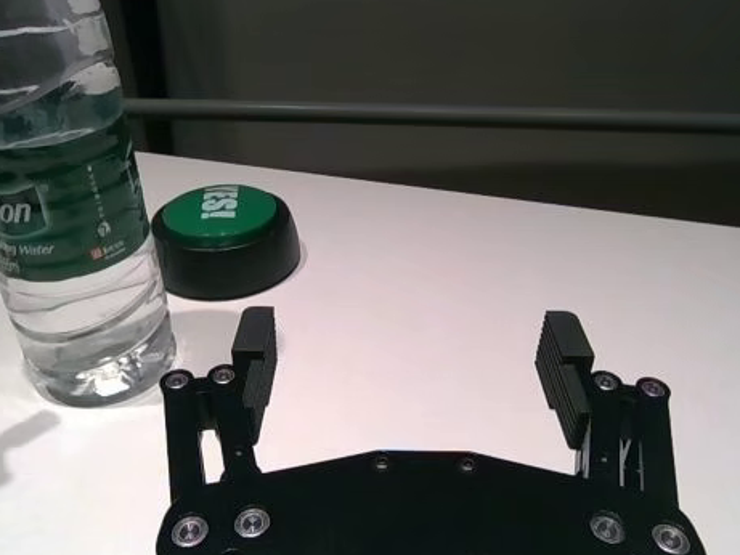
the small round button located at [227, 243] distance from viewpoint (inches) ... 12.5
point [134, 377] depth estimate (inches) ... 10.6
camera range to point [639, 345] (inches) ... 11.9
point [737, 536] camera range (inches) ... 8.6
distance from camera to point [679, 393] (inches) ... 10.8
